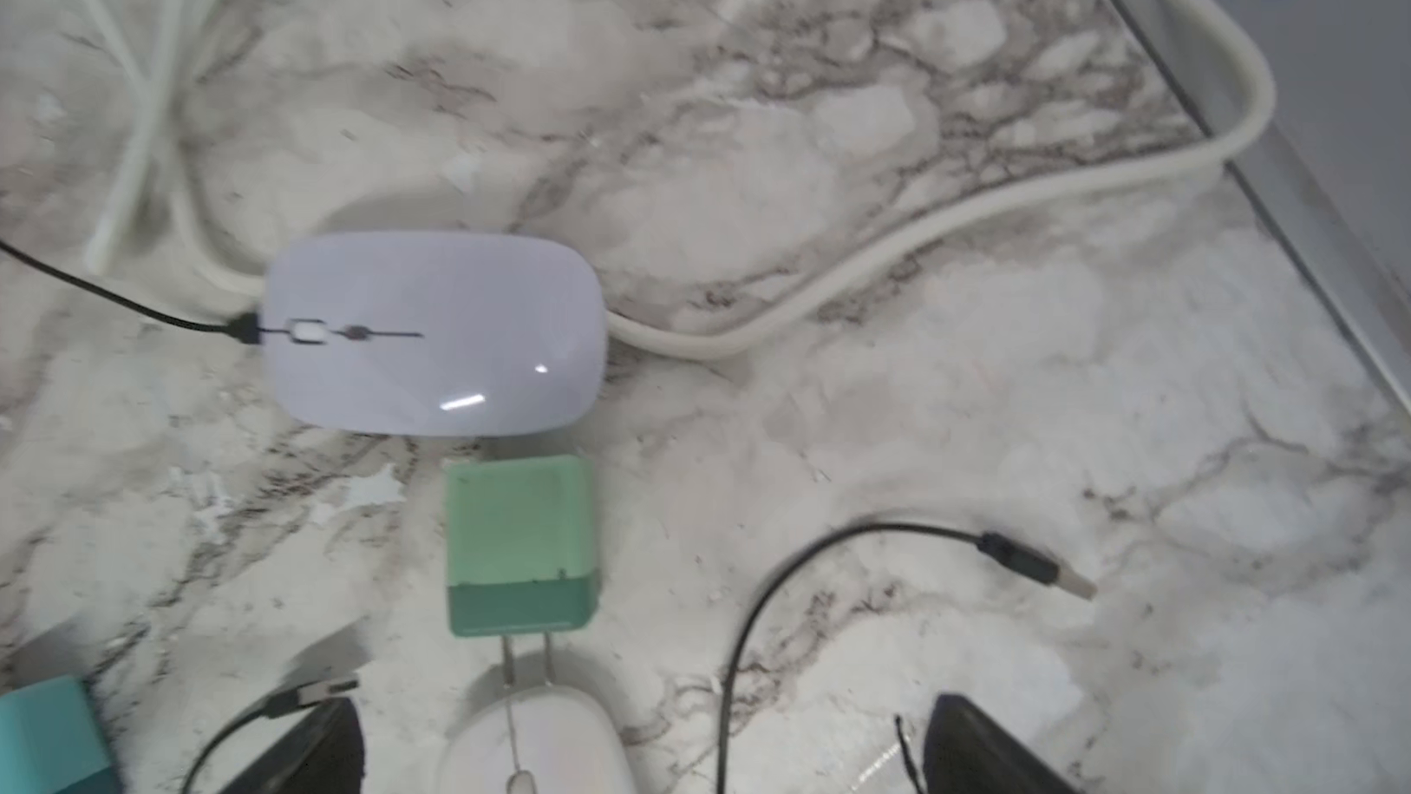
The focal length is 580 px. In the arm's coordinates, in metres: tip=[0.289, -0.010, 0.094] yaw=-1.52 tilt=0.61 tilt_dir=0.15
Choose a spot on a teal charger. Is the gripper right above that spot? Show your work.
Teal charger: pixel (12, 777)
Where the gripper would land: (650, 619)
Gap right in the picture ≈ -0.182 m
Gap up in the picture ≈ -0.040 m
Picture right, in the arm's axes = (cos(yaw), sin(yaw)) = (cos(-1.52), sin(-1.52)) = (0.051, -0.999)
Picture up, in the arm's axes = (-sin(yaw), cos(yaw)) = (0.999, 0.051)
Move = gap right × picture right + gap up × picture up = -0.182 × (0.051, -0.999) + (-0.040) × (0.999, 0.051) = (-0.049, 0.180) m
Target = tip + move = (0.289, -0.010) + (-0.049, 0.180) = (0.240, 0.170) m
Distance to move = √((-0.049)² + 0.180²) = 0.187 m
Lined up (within 0.02 m)? 0.187 ≥ 0.02, so no
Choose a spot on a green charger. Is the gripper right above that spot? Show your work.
Green charger: pixel (521, 506)
Where the gripper would land: (650, 619)
Gap right in the picture ≈ -0.035 m
Gap up in the picture ≈ 0.033 m
Picture right, in the arm's axes = (cos(yaw), sin(yaw)) = (cos(-1.52), sin(-1.52)) = (0.051, -0.999)
Picture up, in the arm's axes = (-sin(yaw), cos(yaw)) = (0.999, 0.051)
Move = gap right × picture right + gap up × picture up = -0.035 × (0.051, -0.999) + 0.033 × (0.999, 0.051) = (0.031, 0.037) m
Target = tip + move = (0.289, -0.010) + (0.031, 0.037) = (0.320, 0.027) m
Distance to move = √(0.031² + 0.037²) = 0.048 m
Lined up (within 0.02 m)? 0.048 ≥ 0.02, so no
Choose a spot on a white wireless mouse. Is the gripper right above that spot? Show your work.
White wireless mouse: pixel (428, 332)
Where the gripper would land: (650, 619)
Gap right in the picture ≈ -0.064 m
Gap up in the picture ≈ 0.079 m
Picture right, in the arm's axes = (cos(yaw), sin(yaw)) = (cos(-1.52), sin(-1.52)) = (0.051, -0.999)
Picture up, in the arm's axes = (-sin(yaw), cos(yaw)) = (0.999, 0.051)
Move = gap right × picture right + gap up × picture up = -0.064 × (0.051, -0.999) + 0.079 × (0.999, 0.051) = (0.076, 0.068) m
Target = tip + move = (0.289, -0.010) + (0.076, 0.068) = (0.365, 0.058) m
Distance to move = √(0.076² + 0.068²) = 0.102 m
Lined up (within 0.02 m)? 0.102 ≥ 0.02, so no
